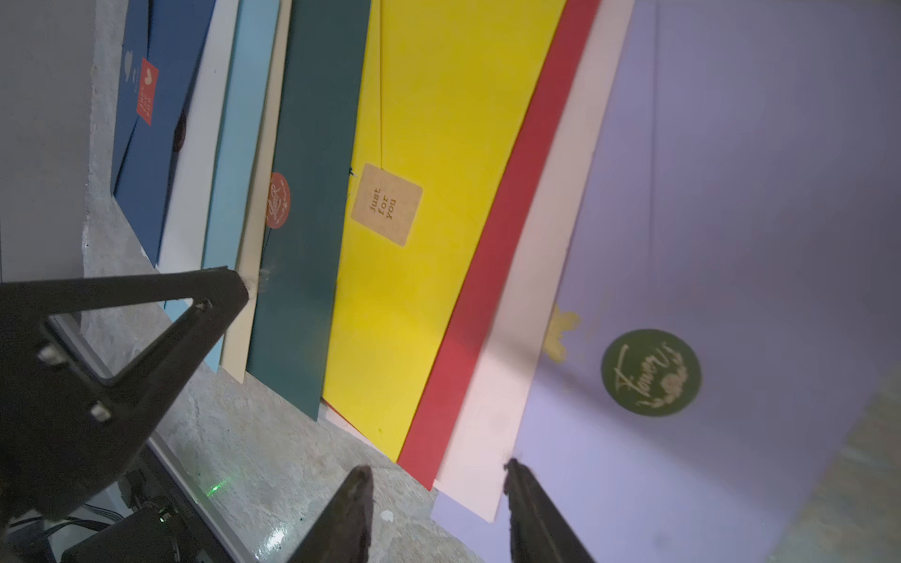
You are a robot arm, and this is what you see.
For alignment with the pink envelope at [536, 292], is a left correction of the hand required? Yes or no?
no
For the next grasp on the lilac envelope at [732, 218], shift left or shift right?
right
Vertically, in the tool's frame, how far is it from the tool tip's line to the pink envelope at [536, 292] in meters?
0.031 meters up
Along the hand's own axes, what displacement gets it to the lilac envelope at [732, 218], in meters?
0.095 meters right; 0.064 meters up; 0.040 meters forward
